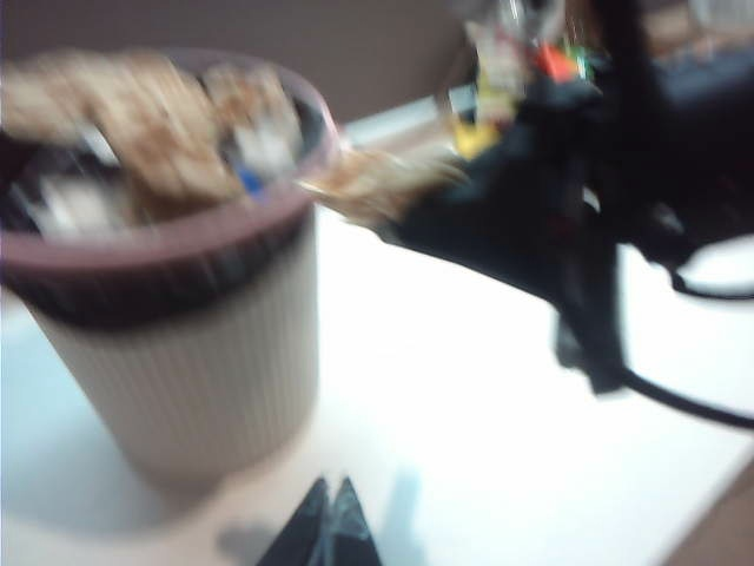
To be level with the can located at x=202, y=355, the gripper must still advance 21.0 centimetres.
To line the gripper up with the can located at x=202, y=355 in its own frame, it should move 11.0 centimetres to the left and 12.5 centimetres down.
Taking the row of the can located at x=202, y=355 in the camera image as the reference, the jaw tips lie below it.
